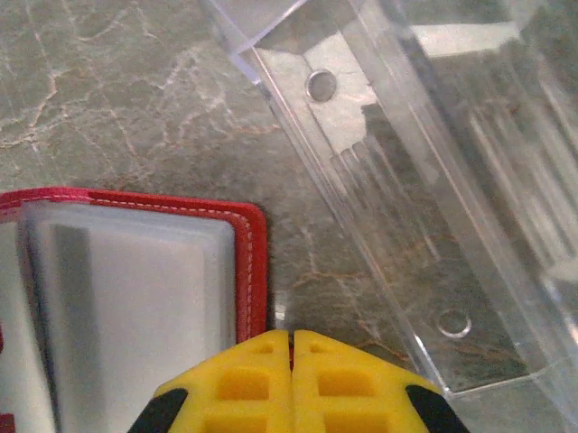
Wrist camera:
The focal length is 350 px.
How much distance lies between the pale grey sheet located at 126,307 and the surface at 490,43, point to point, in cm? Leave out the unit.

11.3

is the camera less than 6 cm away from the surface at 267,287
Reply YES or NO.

NO

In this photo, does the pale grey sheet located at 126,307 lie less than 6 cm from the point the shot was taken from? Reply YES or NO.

NO

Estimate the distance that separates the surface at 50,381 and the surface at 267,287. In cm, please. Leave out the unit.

8.7

